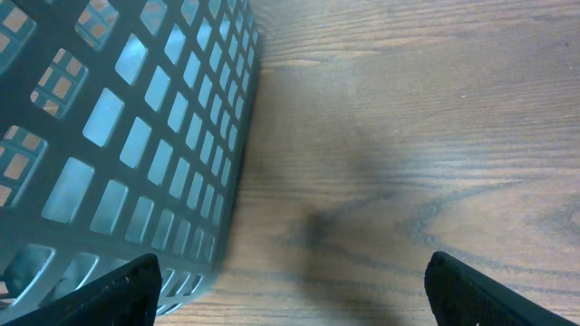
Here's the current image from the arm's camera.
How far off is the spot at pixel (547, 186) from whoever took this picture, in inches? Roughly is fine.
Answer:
About 10 in.
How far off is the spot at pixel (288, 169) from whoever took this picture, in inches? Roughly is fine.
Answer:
About 12 in.
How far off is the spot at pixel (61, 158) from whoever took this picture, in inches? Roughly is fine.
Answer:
About 4 in.
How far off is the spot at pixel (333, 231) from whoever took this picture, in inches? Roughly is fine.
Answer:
About 11 in.
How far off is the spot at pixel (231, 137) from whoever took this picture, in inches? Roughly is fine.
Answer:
About 11 in.
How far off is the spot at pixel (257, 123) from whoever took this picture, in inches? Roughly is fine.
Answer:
About 14 in.
